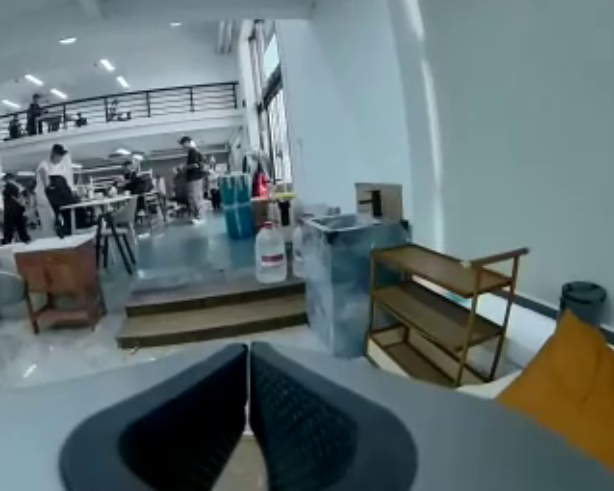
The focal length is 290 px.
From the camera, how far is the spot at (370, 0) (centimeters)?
Roughly 149.8 cm from the viewpoint.
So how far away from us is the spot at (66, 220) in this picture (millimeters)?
The spot at (66, 220) sits about 2672 mm away.
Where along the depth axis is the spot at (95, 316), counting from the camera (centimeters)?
Roughly 214.4 cm from the viewpoint.
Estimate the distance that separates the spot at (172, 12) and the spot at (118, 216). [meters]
I'd say 1.953 m.
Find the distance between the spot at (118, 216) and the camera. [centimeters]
That's 236.5 cm.
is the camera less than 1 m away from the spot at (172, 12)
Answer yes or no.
No.
